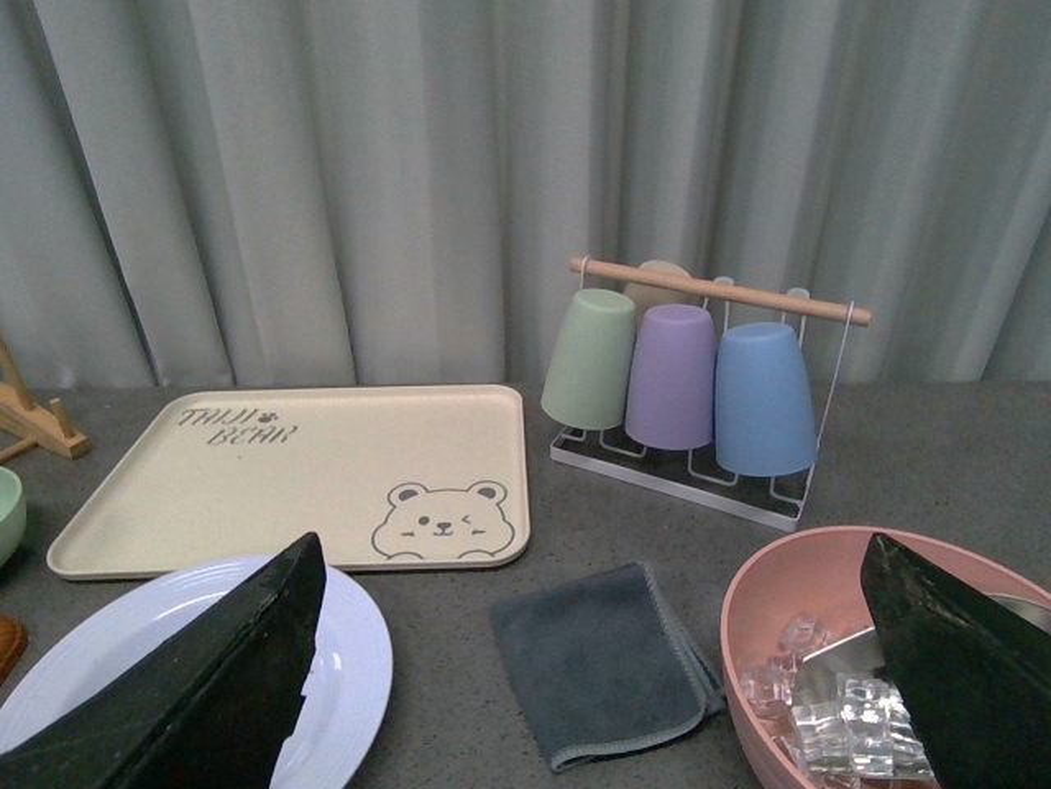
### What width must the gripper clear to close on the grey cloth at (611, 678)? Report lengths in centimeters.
12.0 centimeters

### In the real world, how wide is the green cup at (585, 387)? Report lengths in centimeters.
6.9 centimeters

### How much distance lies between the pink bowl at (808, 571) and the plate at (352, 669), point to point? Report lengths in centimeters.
28.7 centimeters

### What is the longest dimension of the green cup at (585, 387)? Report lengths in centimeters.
12.4 centimeters

